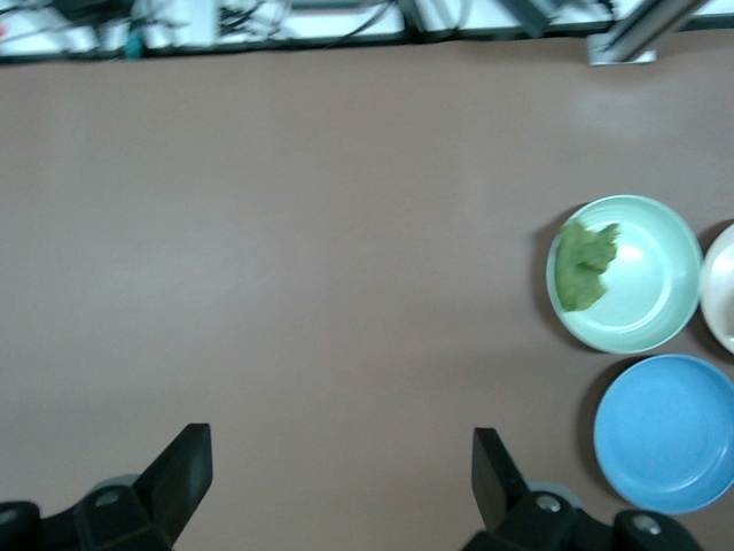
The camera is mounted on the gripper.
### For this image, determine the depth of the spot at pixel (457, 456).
Looking through the camera, the spot at pixel (457, 456) is about 563 mm away.

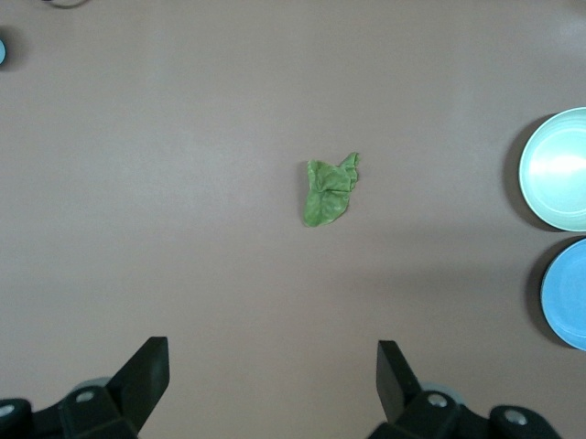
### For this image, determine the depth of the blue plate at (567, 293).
Looking through the camera, the blue plate at (567, 293) is about 587 mm away.

